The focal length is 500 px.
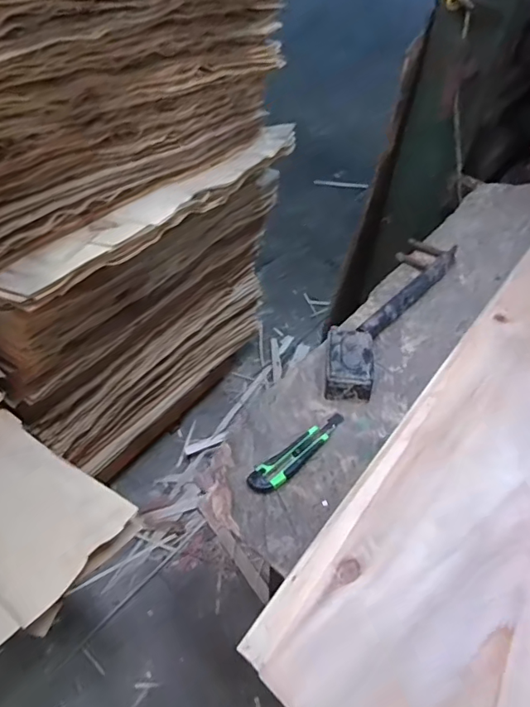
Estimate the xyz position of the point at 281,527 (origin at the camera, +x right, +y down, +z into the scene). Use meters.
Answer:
(0.022, 0.238, 0.685)

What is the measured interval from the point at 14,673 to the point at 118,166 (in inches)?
45.72

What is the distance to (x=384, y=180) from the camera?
4.561ft

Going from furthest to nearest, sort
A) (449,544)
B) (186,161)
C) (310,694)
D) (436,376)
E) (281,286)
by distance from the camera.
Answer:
(281,286), (186,161), (436,376), (449,544), (310,694)

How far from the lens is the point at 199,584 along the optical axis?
4.378 feet

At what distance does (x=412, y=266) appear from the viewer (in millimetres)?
1021

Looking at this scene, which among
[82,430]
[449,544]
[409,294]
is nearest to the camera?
[449,544]

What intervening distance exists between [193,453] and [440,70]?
1208 millimetres

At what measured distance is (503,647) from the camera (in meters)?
0.57

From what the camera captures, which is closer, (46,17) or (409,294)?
(46,17)

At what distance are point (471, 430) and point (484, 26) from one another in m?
0.82

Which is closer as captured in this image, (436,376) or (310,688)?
(310,688)

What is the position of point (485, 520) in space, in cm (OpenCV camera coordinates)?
(29.3, 22.1, 66.5)

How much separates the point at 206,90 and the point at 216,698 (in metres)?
1.35

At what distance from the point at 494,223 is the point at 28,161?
37.31 inches

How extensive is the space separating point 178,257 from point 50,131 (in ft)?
1.34

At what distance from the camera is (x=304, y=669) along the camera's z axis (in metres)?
0.57

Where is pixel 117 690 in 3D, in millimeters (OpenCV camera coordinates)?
(-348, 795, 1182)

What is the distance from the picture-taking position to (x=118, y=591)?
4.324ft

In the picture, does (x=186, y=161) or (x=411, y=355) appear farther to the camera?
(x=186, y=161)

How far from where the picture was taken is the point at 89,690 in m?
1.18

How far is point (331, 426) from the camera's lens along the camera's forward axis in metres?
0.78

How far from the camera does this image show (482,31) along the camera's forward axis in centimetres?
101.0
